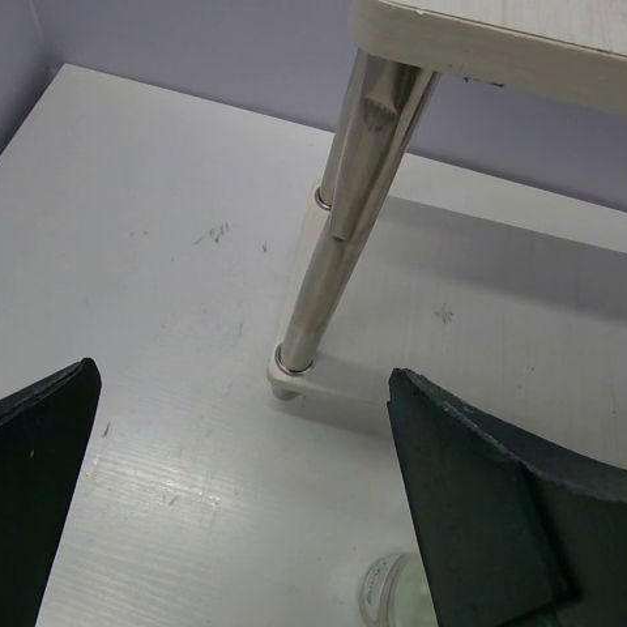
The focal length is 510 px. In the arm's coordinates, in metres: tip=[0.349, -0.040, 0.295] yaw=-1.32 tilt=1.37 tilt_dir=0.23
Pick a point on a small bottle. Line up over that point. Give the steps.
Small bottle: at (396, 600)
Where the gripper would land: (217, 509)
Gap right in the picture: about 0.102 m
Gap up in the picture: about -0.060 m
Picture right, in the arm's axes = (cos(yaw), sin(yaw)) = (cos(-1.32), sin(-1.32)) = (0.248, -0.969)
Picture up, in the arm's axes = (-sin(yaw), cos(yaw)) = (0.969, 0.248)
Move = gap right * picture right + gap up * picture up = 0.102 * (0.248, -0.969) + (-0.060) * (0.969, 0.248) = (-0.033, -0.114) m
Goal = tip + move = (0.349, -0.040) + (-0.033, -0.114) = (0.316, -0.154) m
Length of the move = sqrt((-0.033)^2 + (-0.114)^2) = 0.119 m
Lined up before the move (within 0.02 m)? 0.119 >= 0.02, so no
